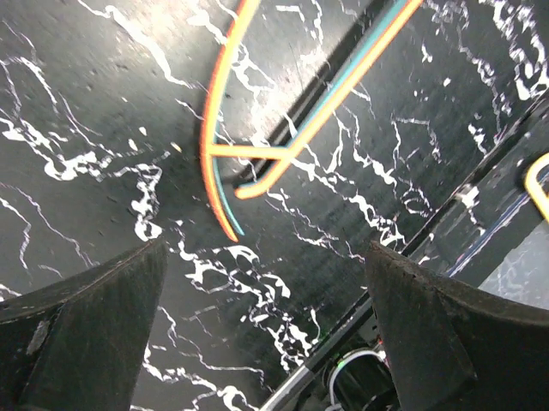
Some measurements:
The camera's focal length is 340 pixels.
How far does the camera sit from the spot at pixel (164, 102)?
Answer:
~22.5 cm.
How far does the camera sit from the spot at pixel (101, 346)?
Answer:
~9.4 cm.
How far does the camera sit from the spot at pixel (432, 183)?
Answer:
~32.6 cm.
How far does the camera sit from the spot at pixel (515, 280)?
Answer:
~42.5 cm.
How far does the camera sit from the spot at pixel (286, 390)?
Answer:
~34.7 cm.
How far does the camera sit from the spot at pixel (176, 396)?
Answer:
~30.3 cm.
